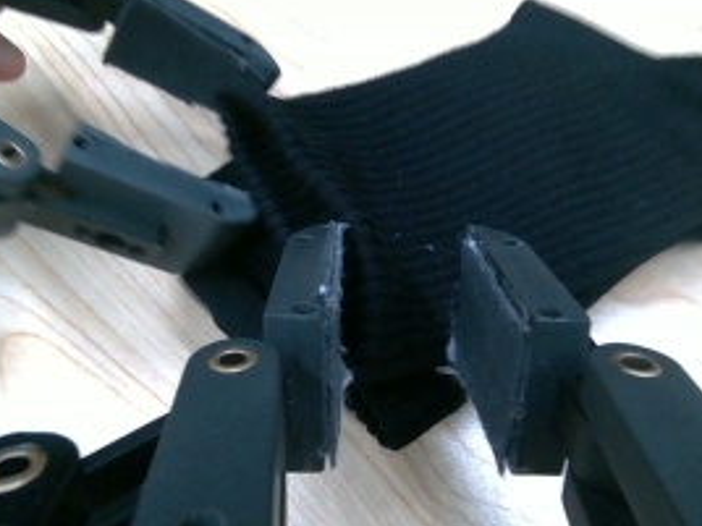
Input: Between pixel x=357, y=257 and pixel x=297, y=304, which is at greater depth?
Output: pixel x=357, y=257
Input: am i right that pixel x=540, y=215 is further from camera than pixel x=535, y=331
Output: Yes
Input: What's the camera depth reading for pixel x=386, y=197 in cm?
Output: 11.7
Input: Let me know whether pixel x=478, y=103 is farther from the camera than 20 centimetres.
Output: No
